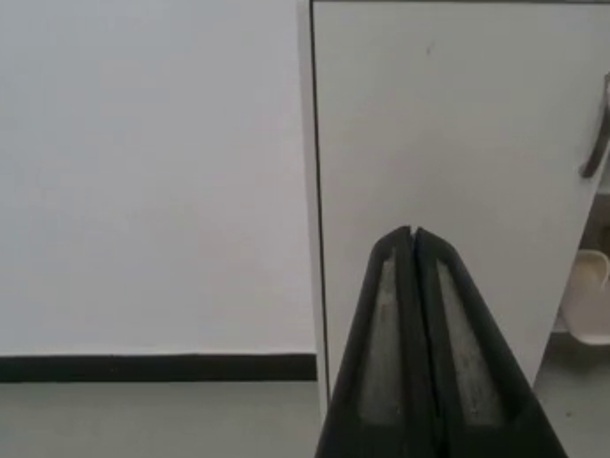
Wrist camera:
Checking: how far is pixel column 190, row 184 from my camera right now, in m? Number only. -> 0.812
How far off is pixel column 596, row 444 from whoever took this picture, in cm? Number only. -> 76.6
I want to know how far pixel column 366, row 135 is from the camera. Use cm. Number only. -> 43.2
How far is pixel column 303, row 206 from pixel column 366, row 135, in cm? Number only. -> 39.3
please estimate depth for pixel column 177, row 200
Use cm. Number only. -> 82.8
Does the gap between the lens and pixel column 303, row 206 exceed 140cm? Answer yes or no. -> no
